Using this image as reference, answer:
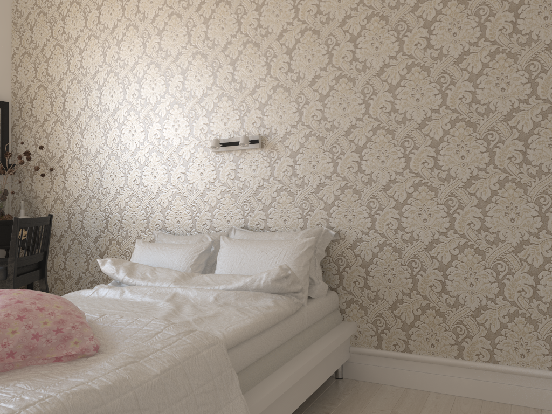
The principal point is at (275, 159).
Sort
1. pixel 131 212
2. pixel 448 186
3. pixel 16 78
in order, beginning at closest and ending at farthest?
pixel 448 186 < pixel 131 212 < pixel 16 78

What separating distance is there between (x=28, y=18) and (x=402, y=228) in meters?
3.27

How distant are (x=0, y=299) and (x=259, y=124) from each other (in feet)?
5.33

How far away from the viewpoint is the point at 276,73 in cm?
267

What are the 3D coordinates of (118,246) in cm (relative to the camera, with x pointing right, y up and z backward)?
(-105, -58, -318)

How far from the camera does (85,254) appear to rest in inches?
131

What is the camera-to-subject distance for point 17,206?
146 inches

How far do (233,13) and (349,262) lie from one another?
158cm

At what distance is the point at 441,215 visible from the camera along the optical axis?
87.2 inches

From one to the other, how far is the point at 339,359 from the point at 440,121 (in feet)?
4.01

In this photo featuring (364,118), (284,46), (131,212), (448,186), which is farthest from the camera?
(131,212)

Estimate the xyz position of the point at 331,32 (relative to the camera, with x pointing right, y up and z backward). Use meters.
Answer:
(0.29, 0.67, -2.52)

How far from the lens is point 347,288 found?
2.41m

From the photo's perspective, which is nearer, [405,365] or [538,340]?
[538,340]

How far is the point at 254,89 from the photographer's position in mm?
2732

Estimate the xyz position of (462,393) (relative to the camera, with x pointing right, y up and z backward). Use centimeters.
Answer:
(83, -105, -213)

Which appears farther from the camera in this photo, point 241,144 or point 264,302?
point 241,144

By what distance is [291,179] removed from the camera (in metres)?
2.59

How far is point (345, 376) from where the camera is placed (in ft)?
7.82

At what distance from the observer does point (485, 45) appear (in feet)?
7.08

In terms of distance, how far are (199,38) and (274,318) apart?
1814 millimetres

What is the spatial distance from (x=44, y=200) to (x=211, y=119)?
5.26 feet

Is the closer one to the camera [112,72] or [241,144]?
[241,144]
